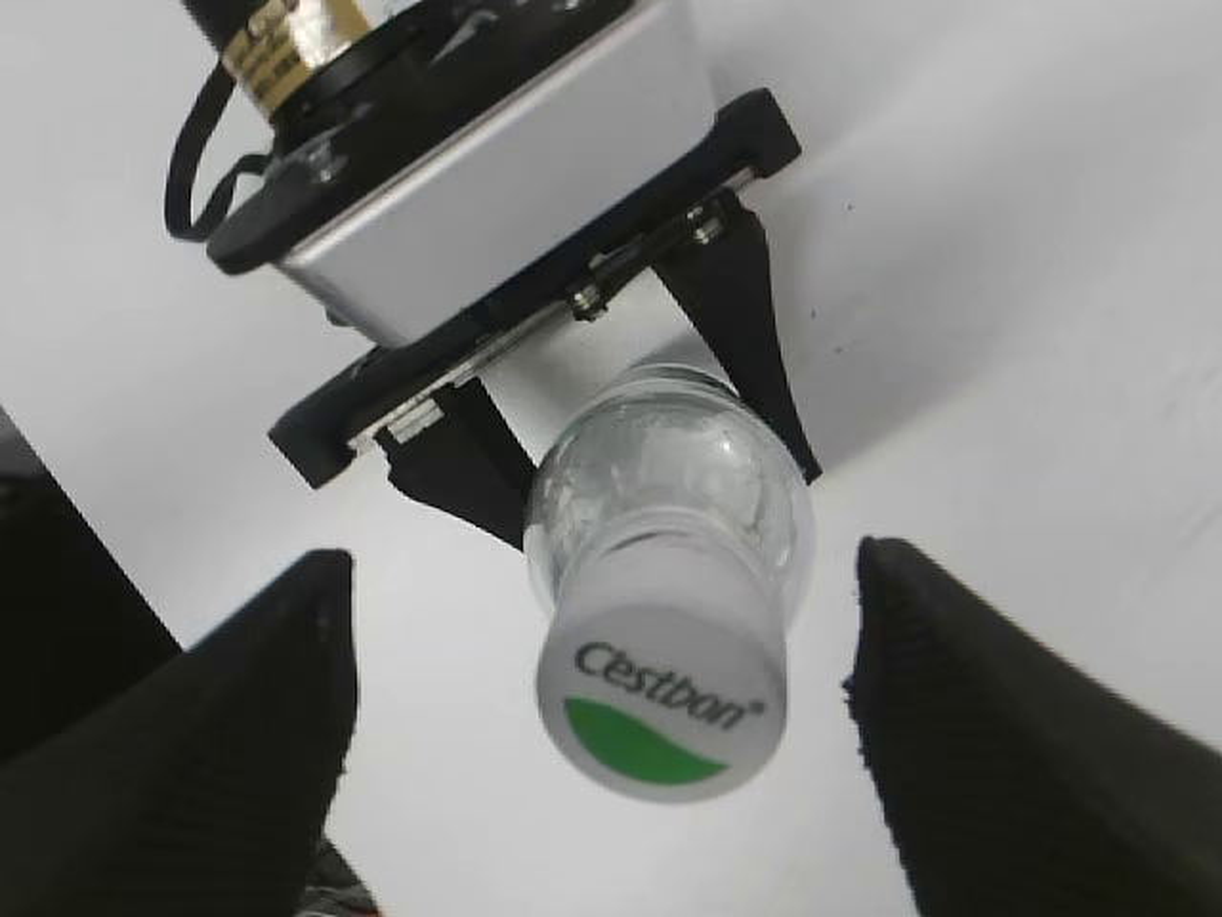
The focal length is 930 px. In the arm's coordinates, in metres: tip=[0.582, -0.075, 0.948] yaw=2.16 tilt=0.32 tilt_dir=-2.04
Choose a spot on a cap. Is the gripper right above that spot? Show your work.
Cap: pixel (657, 717)
Spot straight below the gripper: (606, 619)
Offset right in the image: about 0.008 m
Offset up in the image: about -0.010 m
Image right, in the arm's axes = (cos(yaw), sin(yaw)) = (cos(2.16), sin(2.16)) = (-0.556, 0.831)
Image up, in the arm's axes = (-sin(yaw), cos(yaw)) = (-0.831, -0.556)
Move = offset right * image right + offset up * image up = 0.008 * (-0.556, 0.831) + (-0.010) * (-0.831, -0.556) = (0.004, 0.012) m
Goal = tip + move = (0.582, -0.075) + (0.004, 0.012) = (0.586, -0.063) m
Length of the move = sqrt(0.004^2 + 0.012^2) = 0.013 m
Lined up (within 0.02 m)? 0.013 < 0.02, so yes
